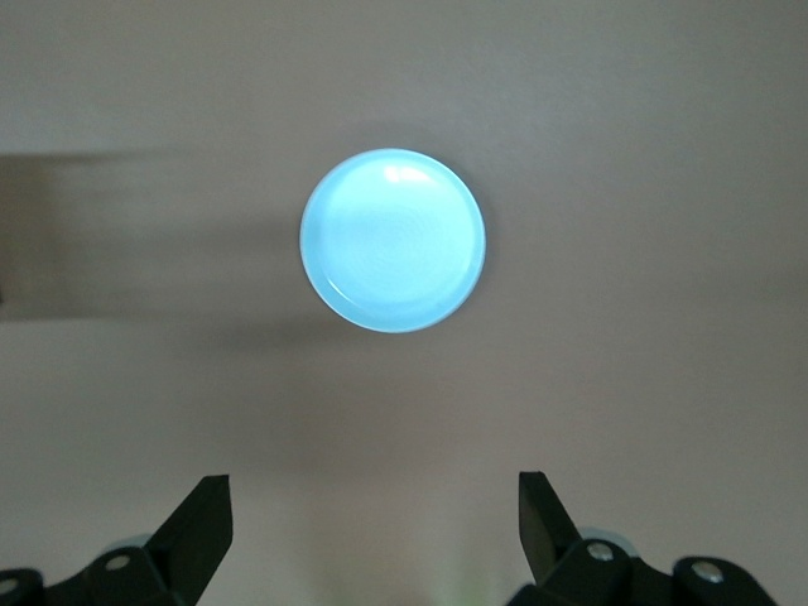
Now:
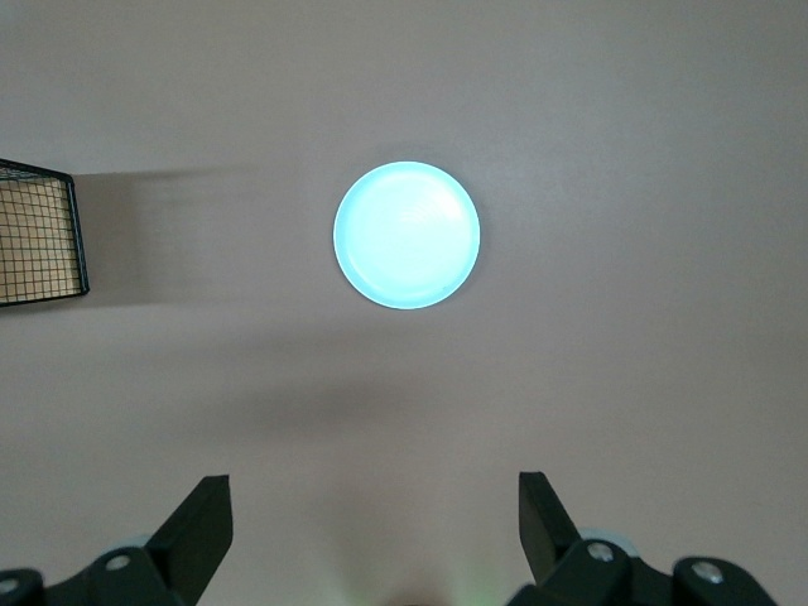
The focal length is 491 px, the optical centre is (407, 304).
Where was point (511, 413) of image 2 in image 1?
[512, 444]
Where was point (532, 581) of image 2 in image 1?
on the gripper
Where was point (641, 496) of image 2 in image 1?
[651, 530]
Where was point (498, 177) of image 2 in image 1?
[509, 169]
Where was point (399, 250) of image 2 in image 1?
[383, 259]
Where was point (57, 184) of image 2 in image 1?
out of view
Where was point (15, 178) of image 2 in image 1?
out of view
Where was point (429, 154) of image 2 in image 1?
[422, 138]
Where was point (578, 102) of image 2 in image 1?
[619, 73]
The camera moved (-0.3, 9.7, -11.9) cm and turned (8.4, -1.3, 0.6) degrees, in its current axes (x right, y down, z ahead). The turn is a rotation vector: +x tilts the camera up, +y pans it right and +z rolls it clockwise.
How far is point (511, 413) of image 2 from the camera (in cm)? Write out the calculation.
Same point in image 1: (512, 444)
Lens distortion: small
Without the rotation = (512, 444) rotated by (-8.4, 1.3, -0.6) degrees = (532, 526)
Parallax in y = 526 - 413 = 113 px
Pixels from centre = 526 - 304 = 222 px
Depth = (focal length × move down - pixels from centre × move ahead) / parallax = (491 × 9.7 - 222 × (-11.9)) / 113 = (4762.7 - (-2641.8)) / 113 = 7404.5 / 113 = 65.5 cm
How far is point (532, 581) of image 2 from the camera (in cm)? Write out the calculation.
Same point in image 1: it moves with the camera, so can't triangulate
Depth by eye ≈ 69.0 cm
